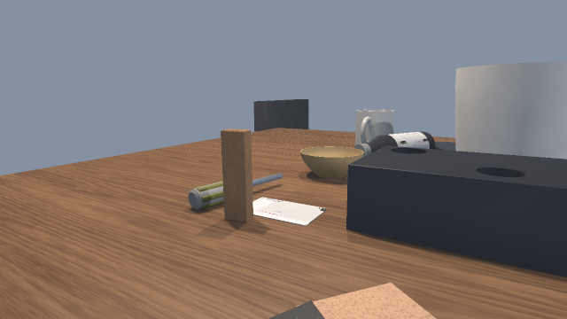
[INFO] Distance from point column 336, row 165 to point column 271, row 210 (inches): 5.7
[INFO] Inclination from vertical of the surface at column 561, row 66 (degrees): 2
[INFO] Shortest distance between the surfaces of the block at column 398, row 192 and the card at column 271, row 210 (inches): 1.4
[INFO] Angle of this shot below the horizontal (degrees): 11
